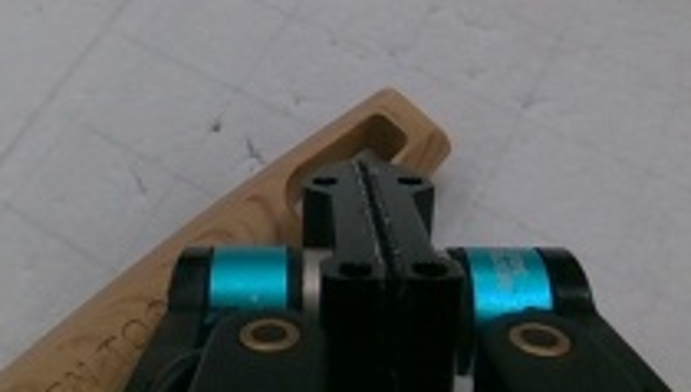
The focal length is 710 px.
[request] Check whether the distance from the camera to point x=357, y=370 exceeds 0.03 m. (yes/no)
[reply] yes
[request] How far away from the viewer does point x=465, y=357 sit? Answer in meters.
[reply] 0.074 m from the camera.
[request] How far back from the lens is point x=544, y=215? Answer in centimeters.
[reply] 12.1 cm.
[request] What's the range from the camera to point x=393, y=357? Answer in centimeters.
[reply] I'd say 7.3 cm.
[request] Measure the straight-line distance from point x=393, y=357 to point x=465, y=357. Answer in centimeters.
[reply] Best guess: 0.8 cm.
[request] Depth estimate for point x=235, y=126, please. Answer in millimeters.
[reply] Estimated at 127 mm.
